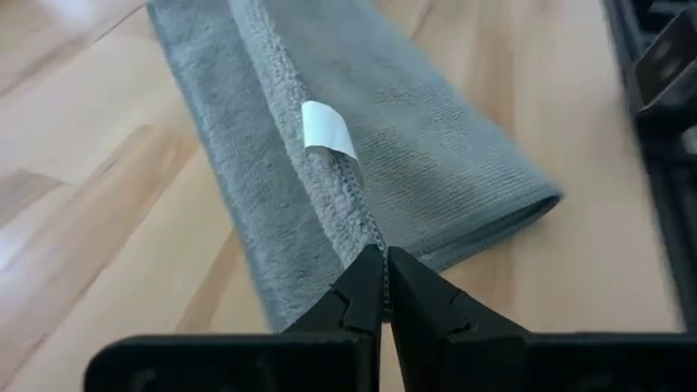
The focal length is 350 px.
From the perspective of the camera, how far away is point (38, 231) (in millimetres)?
174

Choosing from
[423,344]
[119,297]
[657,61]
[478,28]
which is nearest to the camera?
[423,344]

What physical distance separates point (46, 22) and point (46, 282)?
244 mm

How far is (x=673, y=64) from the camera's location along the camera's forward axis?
0.176 metres

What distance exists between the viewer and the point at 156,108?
0.225 metres

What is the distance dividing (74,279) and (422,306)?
0.169 meters

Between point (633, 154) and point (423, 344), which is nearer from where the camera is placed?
point (423, 344)

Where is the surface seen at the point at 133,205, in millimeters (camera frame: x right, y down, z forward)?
(-114, 3, 183)

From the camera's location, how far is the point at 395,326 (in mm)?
89

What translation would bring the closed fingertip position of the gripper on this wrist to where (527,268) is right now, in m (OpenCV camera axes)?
(0.071, 0.013, 0.052)

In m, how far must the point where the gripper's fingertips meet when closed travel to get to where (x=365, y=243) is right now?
0.012

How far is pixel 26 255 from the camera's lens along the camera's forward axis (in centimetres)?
16.7

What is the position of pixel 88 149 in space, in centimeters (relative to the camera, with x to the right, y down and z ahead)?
(-15.4, -2.9, 20.5)

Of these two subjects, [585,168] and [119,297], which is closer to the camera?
[119,297]

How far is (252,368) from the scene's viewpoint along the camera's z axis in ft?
0.116

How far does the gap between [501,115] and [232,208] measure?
16.9 centimetres

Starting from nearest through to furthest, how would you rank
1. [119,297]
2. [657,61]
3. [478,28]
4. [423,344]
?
[423,344], [119,297], [657,61], [478,28]

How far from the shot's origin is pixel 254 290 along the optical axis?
0.517 ft

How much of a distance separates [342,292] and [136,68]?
0.844 ft

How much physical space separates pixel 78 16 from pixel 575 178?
0.385 m

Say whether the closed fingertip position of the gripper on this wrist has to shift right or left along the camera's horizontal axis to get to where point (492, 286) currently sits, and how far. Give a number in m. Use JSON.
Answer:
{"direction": "right", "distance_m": 0.053}

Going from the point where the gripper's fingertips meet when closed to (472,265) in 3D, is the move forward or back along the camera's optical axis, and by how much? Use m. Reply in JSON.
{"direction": "forward", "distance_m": 0.053}

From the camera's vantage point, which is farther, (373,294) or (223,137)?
(223,137)

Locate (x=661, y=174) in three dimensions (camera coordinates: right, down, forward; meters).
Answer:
(0.164, -0.013, 0.185)

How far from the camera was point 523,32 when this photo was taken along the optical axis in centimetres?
27.3

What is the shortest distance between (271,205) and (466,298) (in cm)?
12.3

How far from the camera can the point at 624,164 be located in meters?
0.195
